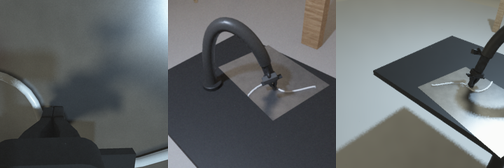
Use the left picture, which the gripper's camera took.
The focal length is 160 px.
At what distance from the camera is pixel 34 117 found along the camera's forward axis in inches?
5.83

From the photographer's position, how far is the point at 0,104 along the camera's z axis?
15.0cm

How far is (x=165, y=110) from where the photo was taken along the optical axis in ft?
0.417

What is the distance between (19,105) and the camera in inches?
5.77

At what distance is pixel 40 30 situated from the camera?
0.404 ft

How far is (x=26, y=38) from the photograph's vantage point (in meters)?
0.127

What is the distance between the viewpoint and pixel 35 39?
12.6 centimetres

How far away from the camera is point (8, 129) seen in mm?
157

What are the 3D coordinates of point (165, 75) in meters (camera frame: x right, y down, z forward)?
(0.057, -0.006, 0.120)

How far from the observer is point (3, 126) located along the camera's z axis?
15.7 cm

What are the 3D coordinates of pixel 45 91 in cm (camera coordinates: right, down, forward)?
(-3.5, 0.6, 13.8)
